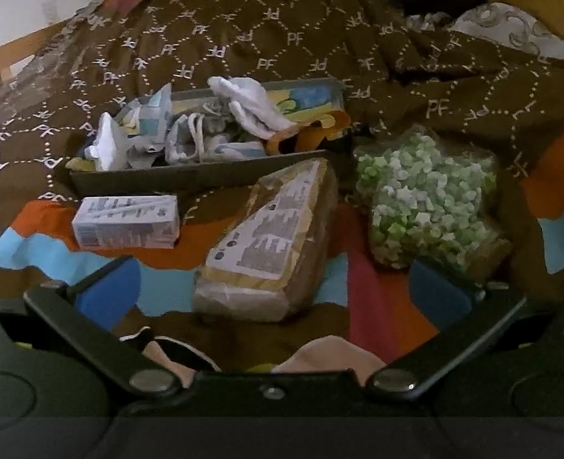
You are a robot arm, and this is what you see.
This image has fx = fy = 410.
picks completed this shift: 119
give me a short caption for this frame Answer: Gripper facing packages on a patterned blanket
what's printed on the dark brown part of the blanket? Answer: It has pale letters and dotted lines scattered across it.
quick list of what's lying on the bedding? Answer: filled tray, small box, wrapped package, bag of green and white pieces
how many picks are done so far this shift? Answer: 119 picks
Of pixel 389,50 and the white carton at pixel 126,223, which is a longer way from the camera? Answer: pixel 389,50
